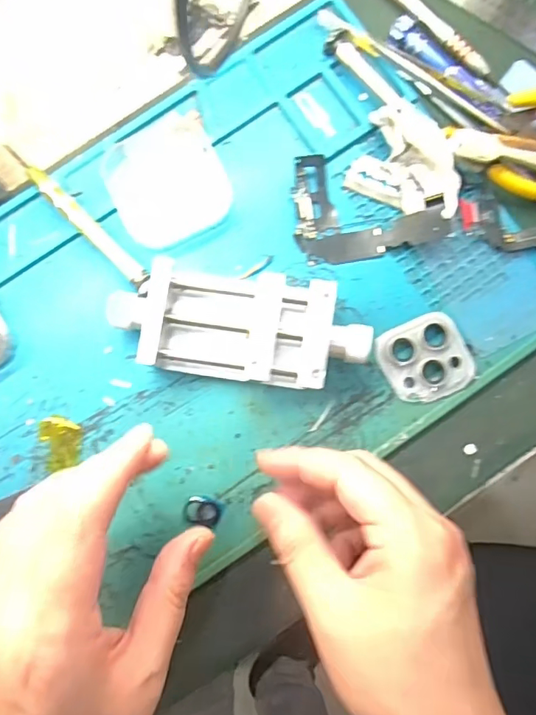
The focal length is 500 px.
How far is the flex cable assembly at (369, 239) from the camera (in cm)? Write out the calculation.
Edges: (294, 162), (448, 233)
Actual span ≈ 9.8 cm
Apparent span = √((448 − 294)² + (233 − 162)²) = 170 px
Depth = focal length × actual span ÷ apparent span = 500 × 9.8 ÷ 170 = 28.8 cm
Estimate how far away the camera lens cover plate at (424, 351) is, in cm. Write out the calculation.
Edges: (386, 379), (464, 340)
Actual span ≈ 5.0 cm
Apparent span = √((464 − 386)² + (379 − 340)²) = 87 px
Depth = focal length × actual span ÷ apparent span = 500 × 5.0 ÷ 87 = 28.7 cm
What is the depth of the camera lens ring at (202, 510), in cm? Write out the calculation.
Edges: (183, 512), (222, 512)
Actual span ≈ 2.2 cm
Apparent span = 222 − 183 = 39 px
Depth = focal length × actual span ÷ apparent span = 500 × 2.2 ÷ 39 = 28.2 cm
